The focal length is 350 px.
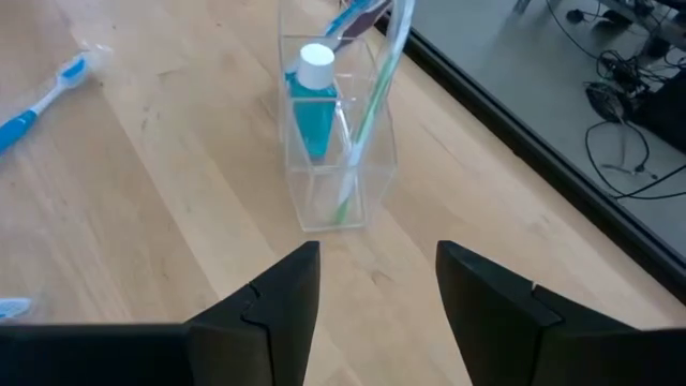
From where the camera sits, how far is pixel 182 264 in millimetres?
232

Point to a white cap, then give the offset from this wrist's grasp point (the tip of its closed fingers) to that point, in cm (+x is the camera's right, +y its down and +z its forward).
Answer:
(316, 67), offset (-2.8, -10.0, 11.1)

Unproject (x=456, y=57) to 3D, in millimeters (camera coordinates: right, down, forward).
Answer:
(616, -757, 1906)

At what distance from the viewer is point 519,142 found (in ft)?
1.11

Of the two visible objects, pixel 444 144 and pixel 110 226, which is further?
pixel 444 144

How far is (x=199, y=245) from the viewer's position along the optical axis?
9.46 inches

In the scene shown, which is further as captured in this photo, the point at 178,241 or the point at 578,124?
the point at 578,124

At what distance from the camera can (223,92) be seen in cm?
32.2

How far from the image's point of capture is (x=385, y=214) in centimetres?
27.9

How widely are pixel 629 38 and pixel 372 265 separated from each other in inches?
121.08

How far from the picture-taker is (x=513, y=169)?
1.084 feet

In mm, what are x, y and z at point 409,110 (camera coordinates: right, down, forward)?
(66, -84, 350)

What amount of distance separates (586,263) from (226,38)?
1.322 ft

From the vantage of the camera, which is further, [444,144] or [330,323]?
[444,144]

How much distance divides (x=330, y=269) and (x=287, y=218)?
51 millimetres

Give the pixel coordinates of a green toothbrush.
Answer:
(369, 118)

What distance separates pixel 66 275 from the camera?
21.5cm

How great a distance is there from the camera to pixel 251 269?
23.7 centimetres

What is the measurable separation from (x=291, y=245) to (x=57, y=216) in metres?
0.16
